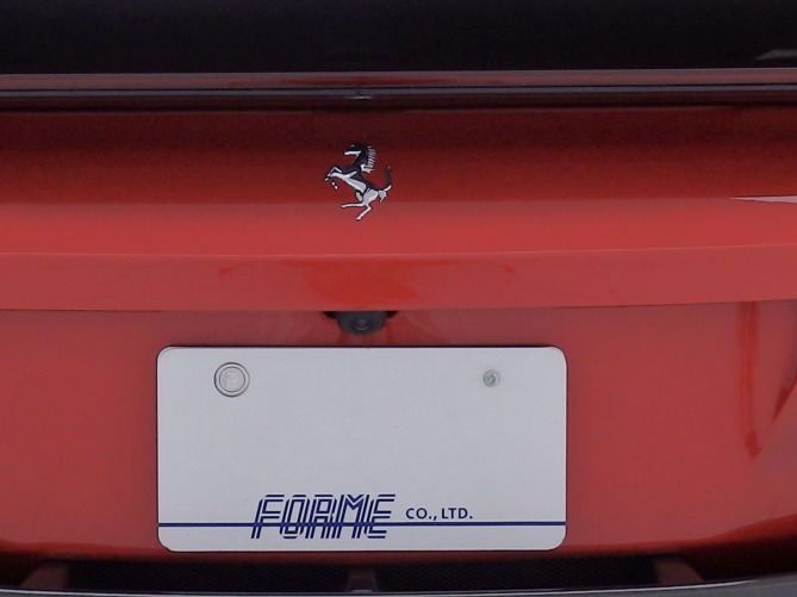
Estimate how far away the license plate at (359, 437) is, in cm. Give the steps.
Opposite edges: (158, 447), (565, 447)
Real size ~ 33.0 cm
Size in pixels = 565 - 158 = 407 px
Focal length ~ 1650 px
Depth = focal length * real size / size in pixels = 1650 * 33.0 / 407 = 133.8 cm
